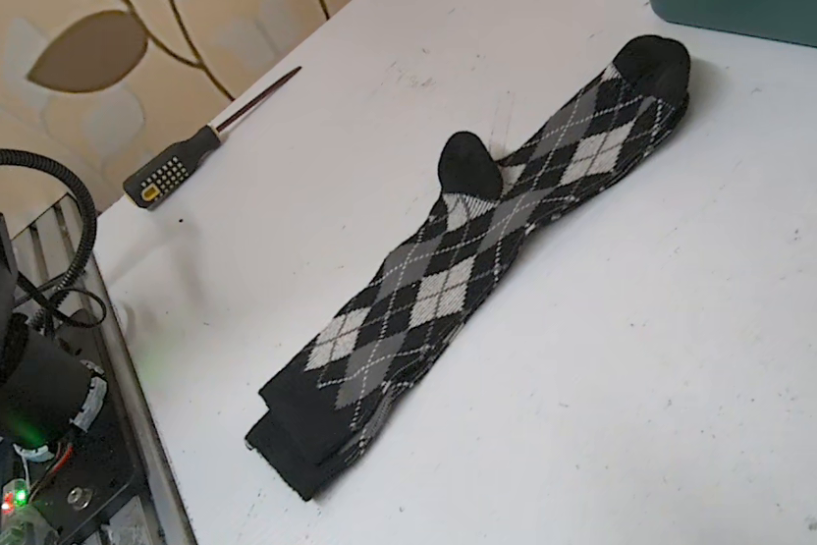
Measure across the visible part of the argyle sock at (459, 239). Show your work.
Physical size: about 31.2 cm
Opposite edges: (258, 451), (654, 36)
Size in pixels = sqrt((654 - 258)^2 + (451 - 36)^2) = 574 px
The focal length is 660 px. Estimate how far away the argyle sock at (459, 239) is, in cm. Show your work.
Depth = focal length * physical size / size in pixels = 660 * 31.2 / 574 = 35.9 cm
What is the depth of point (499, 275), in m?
0.369
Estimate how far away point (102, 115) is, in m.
0.653
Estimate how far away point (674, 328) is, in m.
0.314
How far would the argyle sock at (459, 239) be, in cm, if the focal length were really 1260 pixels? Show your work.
Depth = focal length * physical size / size in pixels = 1260 * 31.2 / 574 = 68.5 cm
